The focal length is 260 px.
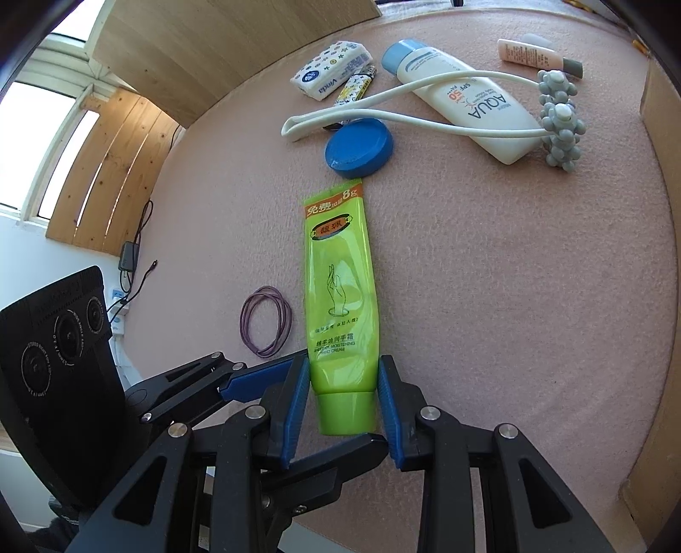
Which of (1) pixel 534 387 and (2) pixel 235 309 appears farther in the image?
(2) pixel 235 309

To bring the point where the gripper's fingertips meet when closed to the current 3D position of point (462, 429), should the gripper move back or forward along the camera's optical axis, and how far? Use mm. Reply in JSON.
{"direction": "back", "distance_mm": 60}

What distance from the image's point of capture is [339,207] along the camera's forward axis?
0.158m

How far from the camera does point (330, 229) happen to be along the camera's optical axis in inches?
6.09

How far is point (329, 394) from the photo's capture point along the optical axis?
0.117 m

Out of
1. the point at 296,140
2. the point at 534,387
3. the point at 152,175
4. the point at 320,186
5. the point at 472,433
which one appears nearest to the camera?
the point at 472,433

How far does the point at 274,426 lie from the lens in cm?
7.4

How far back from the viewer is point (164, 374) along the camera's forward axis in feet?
0.445

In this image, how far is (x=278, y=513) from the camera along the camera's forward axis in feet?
0.200

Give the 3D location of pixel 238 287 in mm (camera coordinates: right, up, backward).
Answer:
(-92, 7, -220)

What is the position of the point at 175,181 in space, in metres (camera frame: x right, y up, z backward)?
(-0.331, 0.228, -0.411)

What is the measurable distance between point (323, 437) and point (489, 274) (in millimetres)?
136

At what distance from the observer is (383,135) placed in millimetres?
148

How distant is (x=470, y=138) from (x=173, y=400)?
0.221 m

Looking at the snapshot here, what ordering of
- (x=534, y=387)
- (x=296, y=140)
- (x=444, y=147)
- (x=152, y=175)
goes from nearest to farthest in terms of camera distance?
(x=534, y=387) → (x=444, y=147) → (x=296, y=140) → (x=152, y=175)

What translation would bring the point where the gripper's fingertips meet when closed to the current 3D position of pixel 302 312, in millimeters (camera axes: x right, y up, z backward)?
(-28, 25, -46)

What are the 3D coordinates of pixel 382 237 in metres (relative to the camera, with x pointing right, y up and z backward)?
(0.024, 0.034, -0.152)

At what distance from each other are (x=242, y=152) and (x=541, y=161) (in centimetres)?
30.5

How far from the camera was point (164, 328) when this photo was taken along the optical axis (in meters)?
0.306

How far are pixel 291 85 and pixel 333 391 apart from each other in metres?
0.348

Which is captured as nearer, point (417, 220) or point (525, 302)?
point (525, 302)

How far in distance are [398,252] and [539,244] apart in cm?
7.9

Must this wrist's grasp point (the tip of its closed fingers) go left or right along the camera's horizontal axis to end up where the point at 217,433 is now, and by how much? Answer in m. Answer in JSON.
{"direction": "left", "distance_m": 0.042}

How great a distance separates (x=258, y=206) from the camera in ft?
0.737

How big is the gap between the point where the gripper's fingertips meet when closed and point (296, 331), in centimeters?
5.7

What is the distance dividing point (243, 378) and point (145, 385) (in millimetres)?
72
